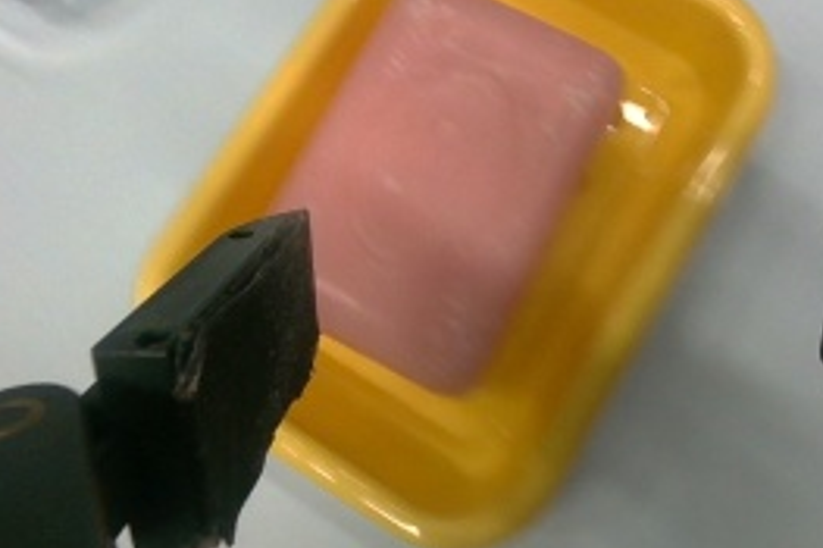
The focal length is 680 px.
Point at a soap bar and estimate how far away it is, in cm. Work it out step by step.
Location: (445, 248)
Opposite edges: (348, 343), (521, 13)
Size in the image = sqrt((521 - 348)^2 + (343 - 13)^2) = 373 px
Actual size ≈ 7.6 cm
Distance = focal length * actual size / size in the image = 680 * 7.6 / 373 = 13.9 cm
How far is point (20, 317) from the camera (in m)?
0.17
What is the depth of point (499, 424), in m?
0.15
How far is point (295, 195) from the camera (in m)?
0.14
